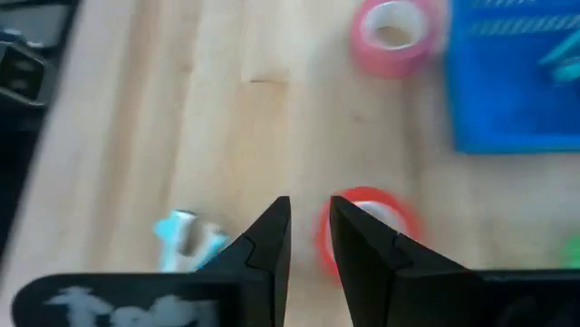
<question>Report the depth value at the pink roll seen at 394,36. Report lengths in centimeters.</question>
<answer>24.1</answer>
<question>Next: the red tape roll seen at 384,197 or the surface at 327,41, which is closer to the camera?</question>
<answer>red tape roll seen at 384,197</answer>
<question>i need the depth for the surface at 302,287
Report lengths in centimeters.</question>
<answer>20.2</answer>
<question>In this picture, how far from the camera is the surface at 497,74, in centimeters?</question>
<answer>21.7</answer>
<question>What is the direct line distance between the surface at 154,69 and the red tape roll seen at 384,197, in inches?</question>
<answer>9.1</answer>
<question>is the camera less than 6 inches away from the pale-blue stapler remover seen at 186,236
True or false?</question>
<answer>False.</answer>
